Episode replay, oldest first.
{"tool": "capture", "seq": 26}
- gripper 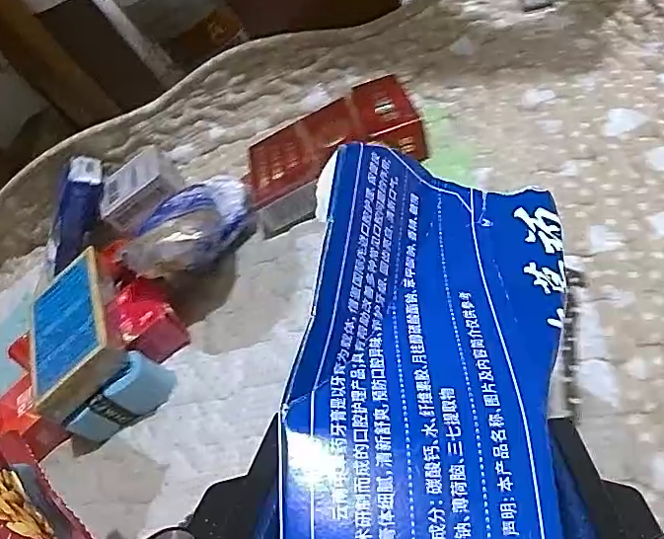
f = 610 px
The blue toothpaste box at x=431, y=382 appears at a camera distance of 11 cm.
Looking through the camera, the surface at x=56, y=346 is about 28 cm away.
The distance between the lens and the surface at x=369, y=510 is 9 cm.
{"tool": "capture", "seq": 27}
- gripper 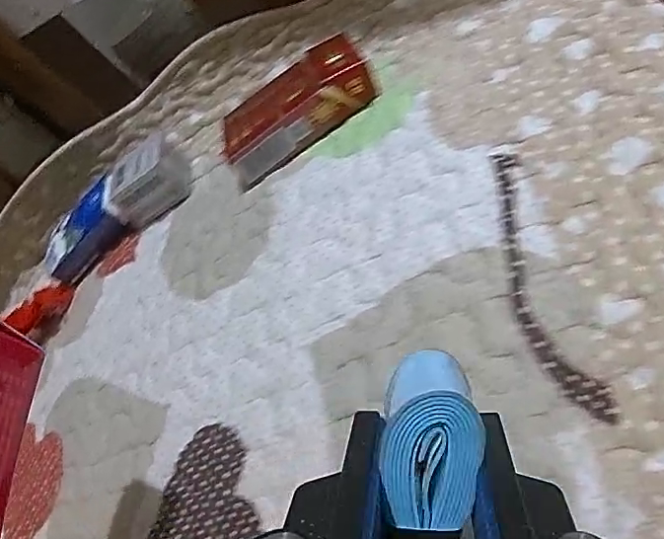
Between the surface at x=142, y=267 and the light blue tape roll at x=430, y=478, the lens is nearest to the light blue tape roll at x=430, y=478.
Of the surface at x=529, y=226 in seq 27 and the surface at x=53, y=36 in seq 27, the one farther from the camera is the surface at x=53, y=36 in seq 27.
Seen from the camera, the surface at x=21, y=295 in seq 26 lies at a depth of 43 cm.
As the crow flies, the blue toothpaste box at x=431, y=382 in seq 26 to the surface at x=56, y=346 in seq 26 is 23 cm.
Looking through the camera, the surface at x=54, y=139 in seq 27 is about 140 cm away.
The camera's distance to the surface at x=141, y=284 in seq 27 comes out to 36 cm.
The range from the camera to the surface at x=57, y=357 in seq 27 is 38 cm.
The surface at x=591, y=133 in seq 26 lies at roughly 24 cm from the camera.
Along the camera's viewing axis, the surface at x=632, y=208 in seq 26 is 22 cm out.
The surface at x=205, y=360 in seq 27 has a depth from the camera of 28 cm.
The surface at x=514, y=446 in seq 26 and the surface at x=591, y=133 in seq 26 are 19 cm apart.
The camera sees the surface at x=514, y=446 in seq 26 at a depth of 10 cm.
